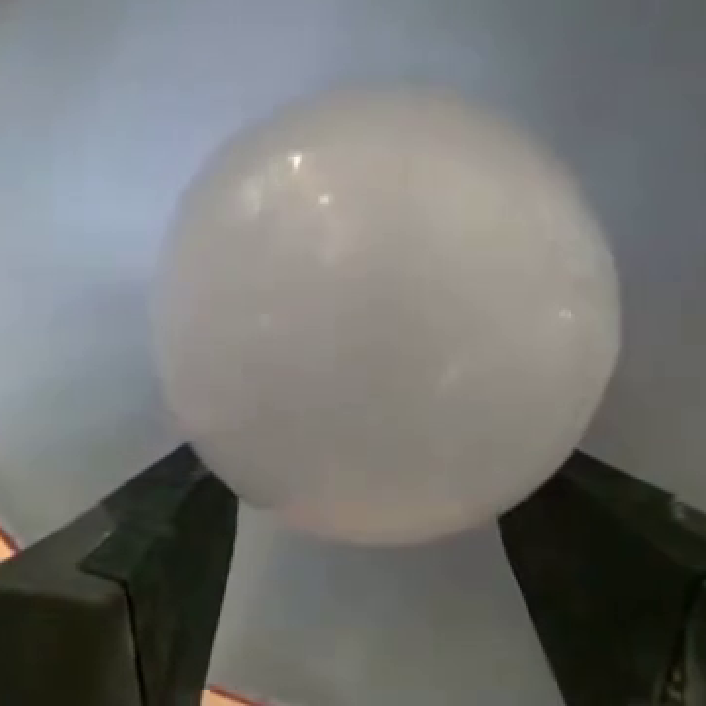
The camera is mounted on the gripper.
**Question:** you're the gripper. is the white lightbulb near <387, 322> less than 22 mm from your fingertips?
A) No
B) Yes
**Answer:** A)

